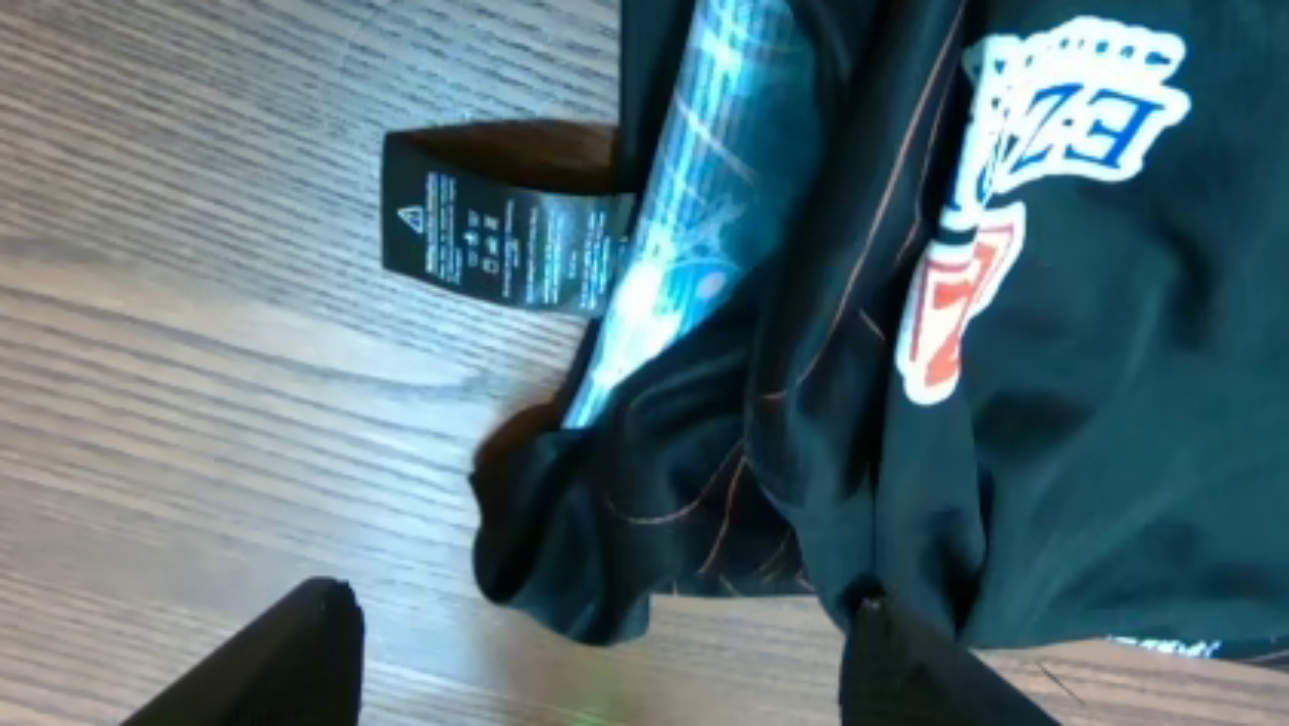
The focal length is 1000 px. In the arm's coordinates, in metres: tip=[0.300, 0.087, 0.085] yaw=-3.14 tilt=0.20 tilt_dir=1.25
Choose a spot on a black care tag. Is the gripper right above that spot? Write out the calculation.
Black care tag: at (522, 246)
Spot straight below the gripper: (641, 167)
Offset right in the picture ≈ -0.020 m
Offset up in the picture ≈ -0.018 m
Picture right, in the arm's axes = (cos(yaw), sin(yaw)) = (cos(-3.14), sin(-3.14)) = (-1.000, -0.002)
Picture up, in the arm's axes = (-sin(yaw), cos(yaw)) = (0.002, -1.000)
Move = offset right · picture right + offset up · picture up = -0.020 · (-1.000, -0.002) + (-0.018) · (0.002, -1.000) = (0.020, 0.018) m
Target = tip + move = (0.300, 0.087) + (0.020, 0.018) = (0.320, 0.105) m
Distance to move = √(0.020² + 0.018²) = 0.027 m
Lined up (within 0.02 m)? 0.027 ≥ 0.02, so no
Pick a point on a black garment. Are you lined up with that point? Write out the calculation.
Black garment: at (1250, 448)
Spot straight below the gripper: (641, 167)
Offset right in the picture ≈ 0.114 m
Offset up in the picture ≈ -0.048 m
Picture right, in the arm's axes = (cos(yaw), sin(yaw)) = (cos(-3.14), sin(-3.14)) = (-1.000, -0.002)
Picture up, in the arm's axes = (-sin(yaw), cos(yaw)) = (0.002, -1.000)
Move = offset right · picture right + offset up · picture up = 0.114 · (-1.000, -0.002) + (-0.048) · (0.002, -1.000) = (-0.114, 0.048) m
Target = tip + move = (0.300, 0.087) + (-0.114, 0.048) = (0.186, 0.135) m
Distance to move = √((-0.114)² + 0.048²) = 0.124 m
Lined up (within 0.02 m)? 0.124 ≥ 0.02, so no
